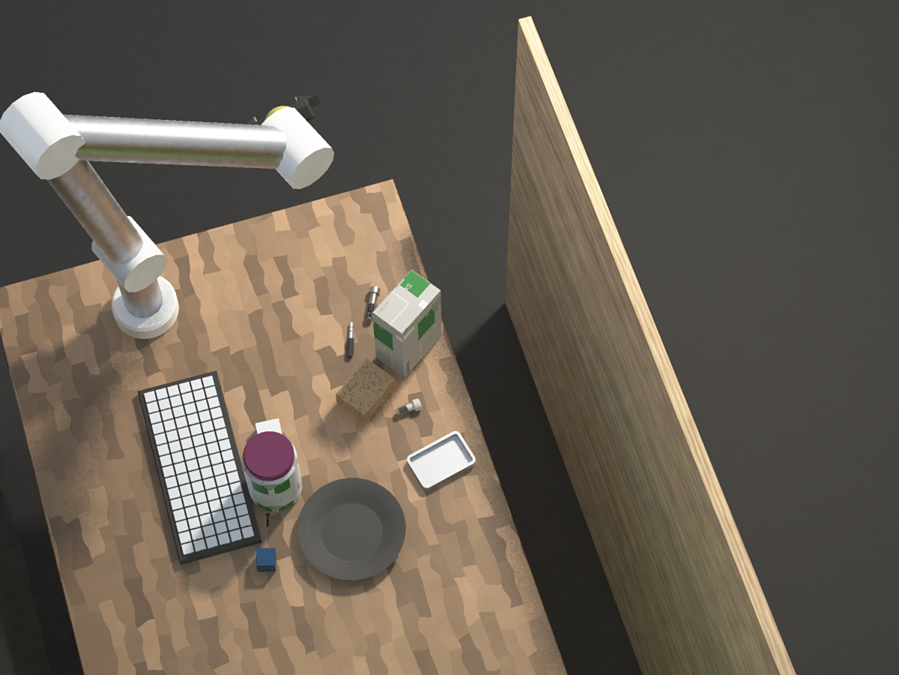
How far into the scene is the bolt at pixel [372, 301], counting from the camera?
[A] 7 ft
[B] 5 ft
[C] 11 ft
C
How far into the scene is the plate at pixel [351, 529], counting from the camera?
[A] 10 ft
[B] 2 ft
[C] 5 ft
[D] 21 ft
A
How far into the scene is the plug at pixel [350, 342], counting from the camera?
[A] 5 ft
[B] 1 ft
[C] 11 ft
[D] 3 ft
C
How far into the scene is the spot at [322, 528], counting from the camera?
[A] 19 ft
[B] 10 ft
B
